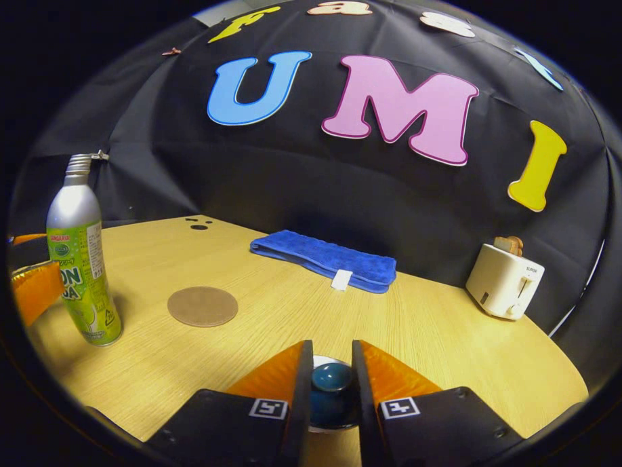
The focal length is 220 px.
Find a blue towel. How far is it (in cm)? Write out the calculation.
Position in the image: (326, 260)
Edge pixels: (250, 243), (394, 281)
Size in pixels = √((394 - 250)² + (281 - 243)²) = 149 px
Actual size ≈ 36.4 cm
Distance from the camera = focal length · actual size / size in pixels = 220 · 36.4 / 149 = 53.7 cm
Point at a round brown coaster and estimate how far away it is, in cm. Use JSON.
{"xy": [202, 307], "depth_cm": 24.0}
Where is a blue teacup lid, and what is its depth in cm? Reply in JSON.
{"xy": [331, 392], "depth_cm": 9.3}
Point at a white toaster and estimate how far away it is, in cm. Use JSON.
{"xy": [504, 288], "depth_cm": 38.7}
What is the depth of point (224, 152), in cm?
59.9
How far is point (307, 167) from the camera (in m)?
0.576
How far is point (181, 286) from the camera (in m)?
0.272
